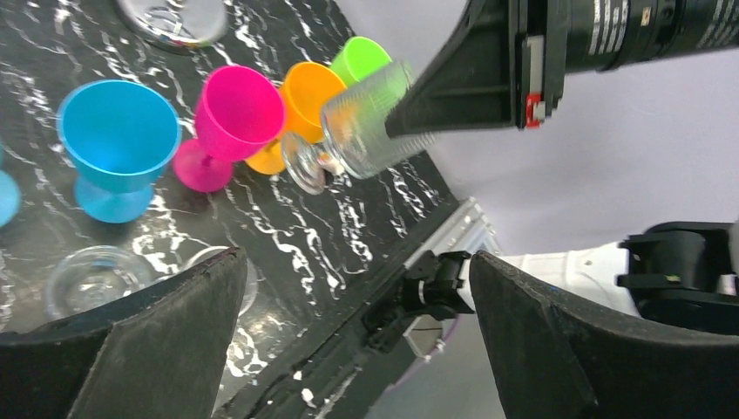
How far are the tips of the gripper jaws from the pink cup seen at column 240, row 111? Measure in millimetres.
334 mm
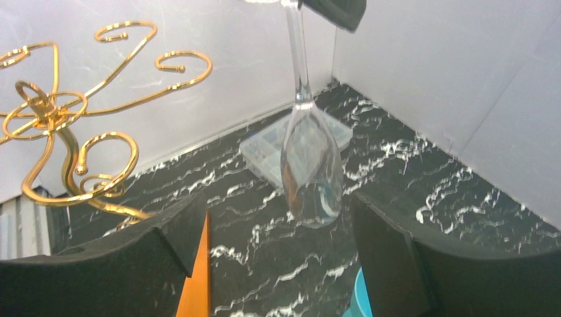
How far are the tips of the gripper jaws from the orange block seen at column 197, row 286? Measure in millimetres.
332 mm
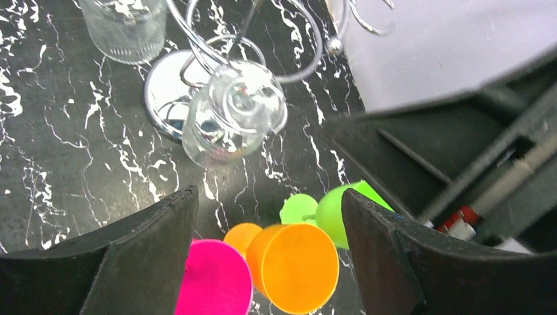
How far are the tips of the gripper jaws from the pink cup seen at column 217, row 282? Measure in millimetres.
173 mm
